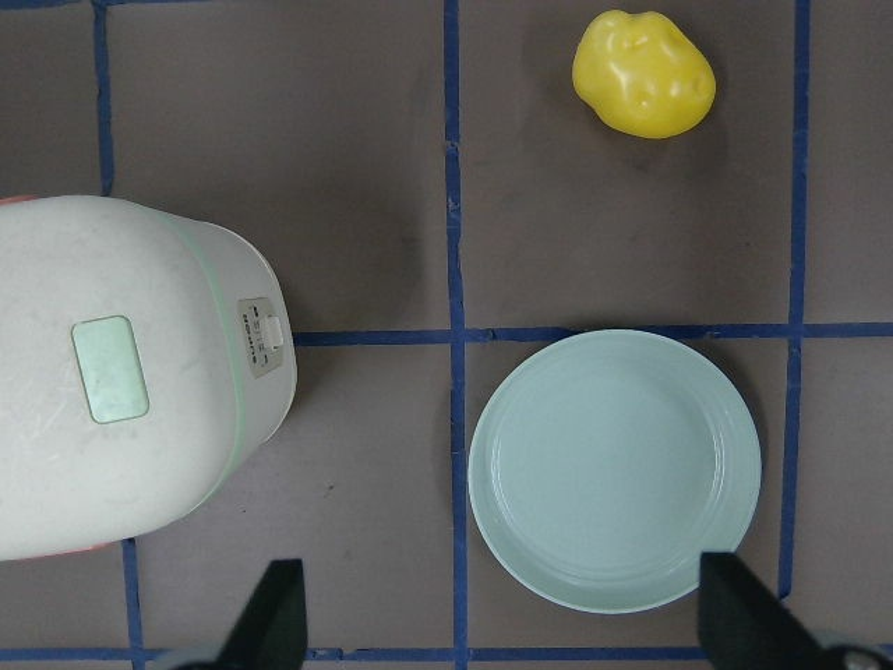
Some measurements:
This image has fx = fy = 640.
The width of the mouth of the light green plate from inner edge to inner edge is 7.5 inches.
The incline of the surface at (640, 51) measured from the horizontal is 6 deg.
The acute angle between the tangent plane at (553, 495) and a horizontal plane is 3 deg.
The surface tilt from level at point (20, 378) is 2 deg.
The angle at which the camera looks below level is 84 deg.
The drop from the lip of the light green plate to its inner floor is 0.5 inches.
